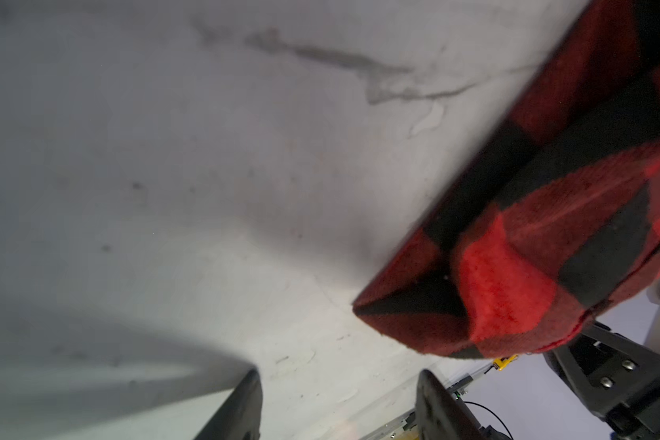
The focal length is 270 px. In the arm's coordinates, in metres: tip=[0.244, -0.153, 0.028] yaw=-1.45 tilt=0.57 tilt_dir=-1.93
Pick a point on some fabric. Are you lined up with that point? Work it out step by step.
Fabric: at (589, 197)
Where the gripper would land: (318, 342)
Error right in the picture ≈ 0.066 m
Error up in the picture ≈ 0.063 m
Picture right, in the arm's axes = (cos(yaw), sin(yaw)) = (cos(-1.45), sin(-1.45)) = (0.121, -0.993)
Picture up, in the arm's axes = (-sin(yaw), cos(yaw)) = (0.993, 0.121)
Move = error right · picture right + error up · picture up = 0.066 · (0.121, -0.993) + 0.063 · (0.993, 0.121) = (0.071, -0.058) m
Goal = tip + move = (0.244, -0.153) + (0.071, -0.058) = (0.315, -0.211) m
Length of the move = √(0.071² + (-0.058)²) = 0.092 m
Lined up (within 0.02 m)? 0.092 ≥ 0.02, so no
